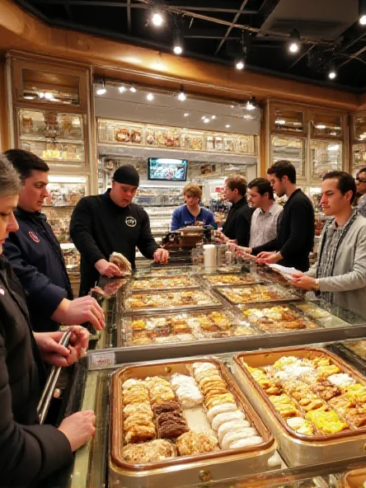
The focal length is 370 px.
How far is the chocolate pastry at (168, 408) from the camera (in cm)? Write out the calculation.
Edge pixels: (152, 409), (180, 405)
Real span ≈ 9.7 cm
Apparent span = √((180 − 152)² + (409 − 405)²) = 28 px
Depth = focal length × real span / apparent span = 370 × 9.7 / 28 = 128.2 cm
